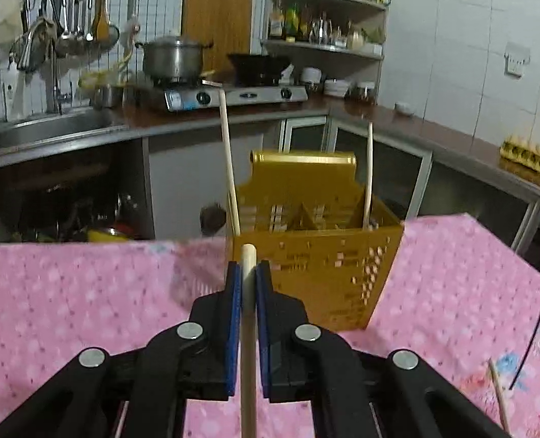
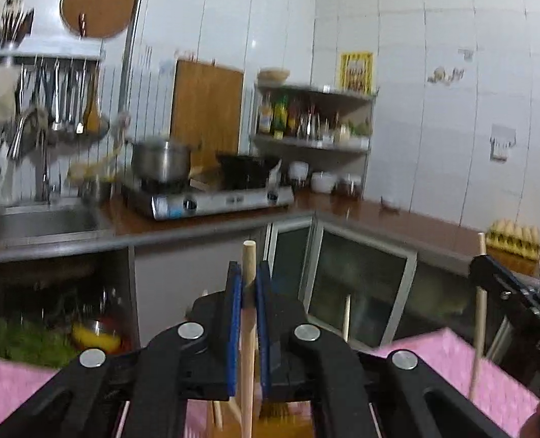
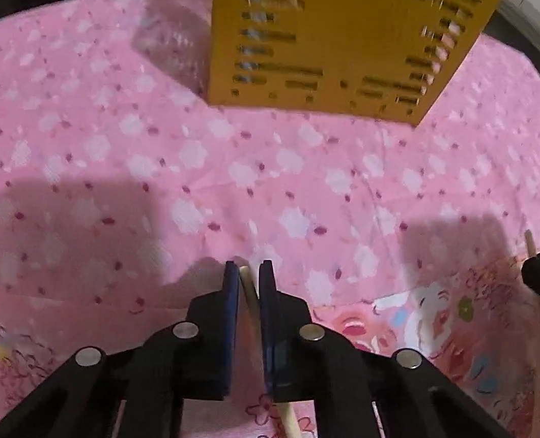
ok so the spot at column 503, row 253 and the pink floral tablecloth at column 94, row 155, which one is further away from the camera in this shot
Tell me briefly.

The spot at column 503, row 253 is farther.

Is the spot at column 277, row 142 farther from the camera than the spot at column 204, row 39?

no

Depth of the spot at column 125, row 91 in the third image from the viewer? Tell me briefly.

About 169mm from the camera.

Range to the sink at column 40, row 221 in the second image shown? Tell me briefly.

Roughly 881mm from the viewpoint.

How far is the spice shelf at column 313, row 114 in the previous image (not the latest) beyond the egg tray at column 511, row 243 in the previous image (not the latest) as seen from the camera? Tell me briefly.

Looks like 660mm.

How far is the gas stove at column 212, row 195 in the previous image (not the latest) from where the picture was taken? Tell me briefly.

1161mm, roughly.

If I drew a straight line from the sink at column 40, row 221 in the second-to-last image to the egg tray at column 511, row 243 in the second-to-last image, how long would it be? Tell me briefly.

~1899mm

